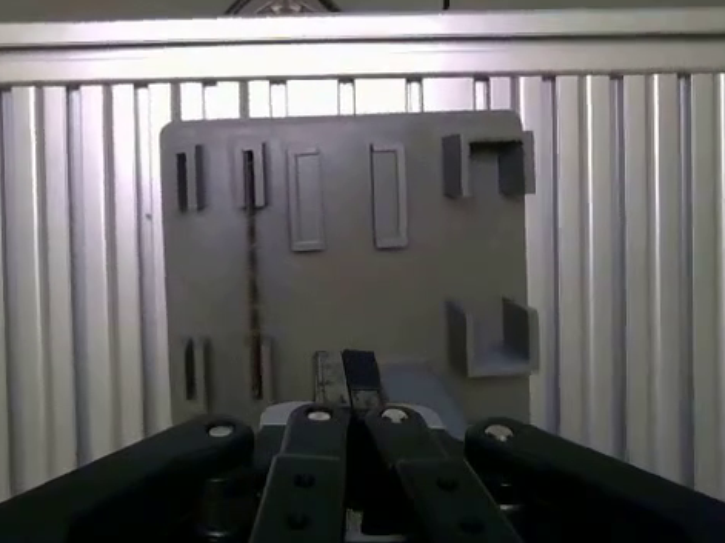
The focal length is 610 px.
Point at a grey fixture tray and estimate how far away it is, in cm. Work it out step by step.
Pixel: (385, 217)
Edge pixels: (166, 274), (526, 265)
Size in pixels = √((526 − 166)² + (274 − 265)²) = 360 px
True size ≈ 20.6 cm
Distance from the camera = focal length × true size / size in pixels = 610 × 20.6 / 360 = 34.9 cm
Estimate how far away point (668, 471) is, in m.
0.36
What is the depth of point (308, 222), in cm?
34.0
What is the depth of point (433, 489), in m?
0.09
